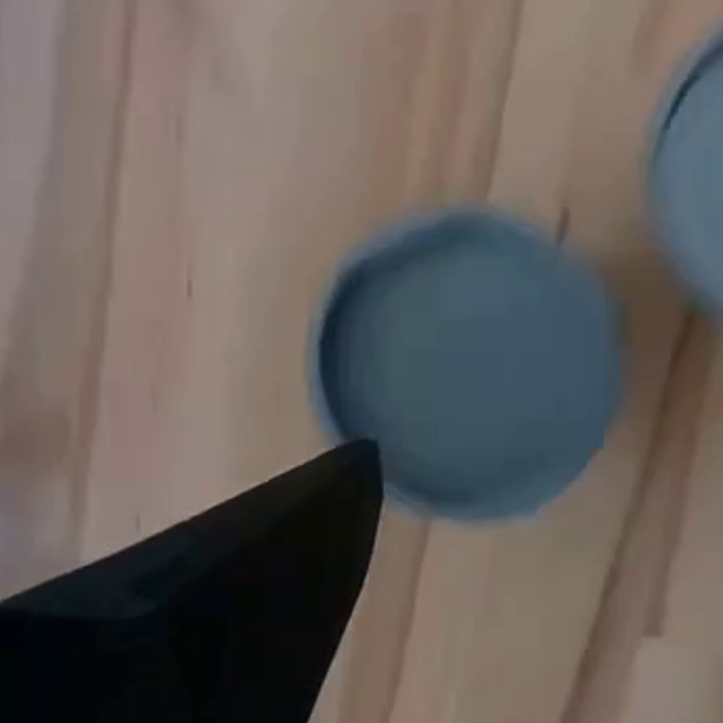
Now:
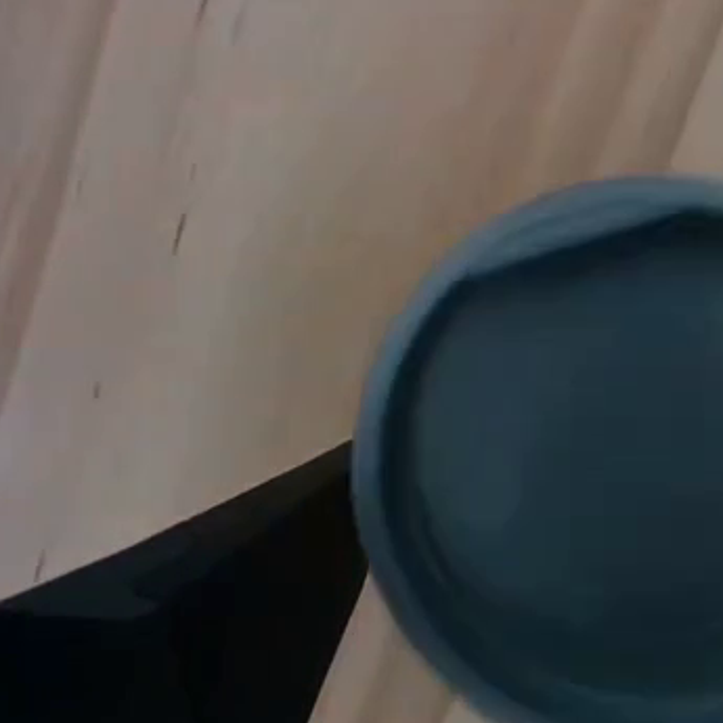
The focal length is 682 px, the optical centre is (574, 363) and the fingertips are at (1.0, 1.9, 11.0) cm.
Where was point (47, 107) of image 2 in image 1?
[92, 216]
